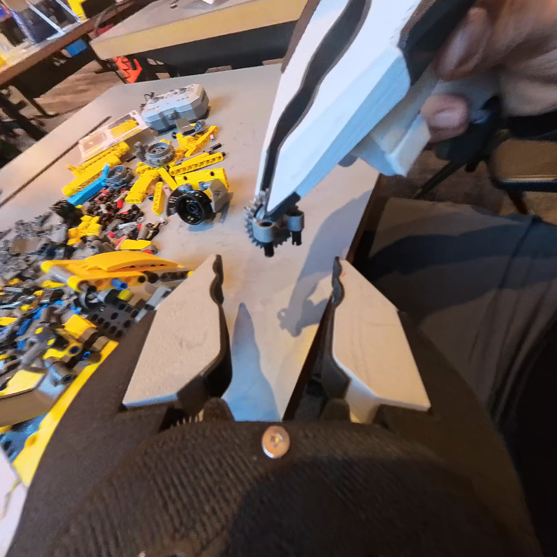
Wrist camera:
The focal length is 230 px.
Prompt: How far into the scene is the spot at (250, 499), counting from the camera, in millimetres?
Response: 42 mm

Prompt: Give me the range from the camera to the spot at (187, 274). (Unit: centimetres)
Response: 18.6 cm

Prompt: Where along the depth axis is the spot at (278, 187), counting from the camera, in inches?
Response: 3.7 in

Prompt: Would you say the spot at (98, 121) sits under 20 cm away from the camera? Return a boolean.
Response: False

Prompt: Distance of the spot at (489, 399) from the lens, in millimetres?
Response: 190 mm

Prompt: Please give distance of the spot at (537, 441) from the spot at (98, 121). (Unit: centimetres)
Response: 80.0 cm

